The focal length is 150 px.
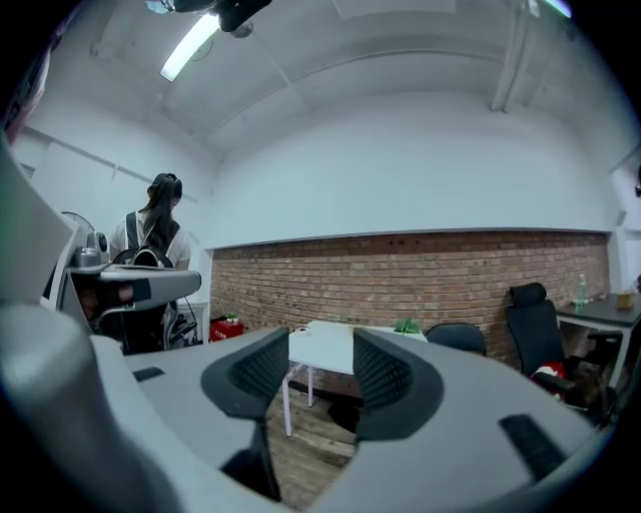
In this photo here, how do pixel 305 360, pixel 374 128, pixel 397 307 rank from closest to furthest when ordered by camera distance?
1. pixel 305 360
2. pixel 397 307
3. pixel 374 128

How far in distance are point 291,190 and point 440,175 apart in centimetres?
121.2

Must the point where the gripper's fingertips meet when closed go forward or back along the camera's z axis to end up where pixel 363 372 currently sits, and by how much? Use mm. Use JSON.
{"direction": "back", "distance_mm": 28}

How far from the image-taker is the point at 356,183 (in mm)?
1083

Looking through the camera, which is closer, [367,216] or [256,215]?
[367,216]

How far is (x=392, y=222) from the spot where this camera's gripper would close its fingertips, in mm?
1007

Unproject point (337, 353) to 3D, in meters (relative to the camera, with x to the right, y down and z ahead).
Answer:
(0.079, 0.462, 0.640)

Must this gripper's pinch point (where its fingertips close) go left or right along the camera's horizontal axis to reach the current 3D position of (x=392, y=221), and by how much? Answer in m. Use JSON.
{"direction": "right", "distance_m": 0.488}

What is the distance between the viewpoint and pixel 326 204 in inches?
45.58

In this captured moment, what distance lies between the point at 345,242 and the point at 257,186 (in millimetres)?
1151

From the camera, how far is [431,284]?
908mm

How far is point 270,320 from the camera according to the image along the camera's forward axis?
1.383 meters

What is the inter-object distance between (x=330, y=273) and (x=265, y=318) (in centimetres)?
81.4

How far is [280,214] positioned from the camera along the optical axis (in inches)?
52.14

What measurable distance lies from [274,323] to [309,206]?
1121 mm

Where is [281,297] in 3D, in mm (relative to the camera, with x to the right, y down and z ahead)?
(-357, 393, 1368)

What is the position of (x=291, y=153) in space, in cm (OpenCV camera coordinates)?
(-29.5, -106.2, 140.4)

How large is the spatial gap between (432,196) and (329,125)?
122.2 centimetres

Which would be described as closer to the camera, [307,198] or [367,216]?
[367,216]

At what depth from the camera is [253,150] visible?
1.710 m

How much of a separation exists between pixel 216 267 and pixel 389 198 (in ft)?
7.221

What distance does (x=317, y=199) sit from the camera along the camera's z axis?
1.193 m

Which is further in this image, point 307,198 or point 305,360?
point 307,198

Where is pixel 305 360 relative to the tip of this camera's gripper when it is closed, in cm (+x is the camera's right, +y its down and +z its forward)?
(-5.3, 38.9, 45.5)

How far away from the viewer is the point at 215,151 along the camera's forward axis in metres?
1.983

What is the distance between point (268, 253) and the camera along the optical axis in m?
1.505

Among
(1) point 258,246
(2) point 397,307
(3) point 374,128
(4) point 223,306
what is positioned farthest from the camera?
(4) point 223,306
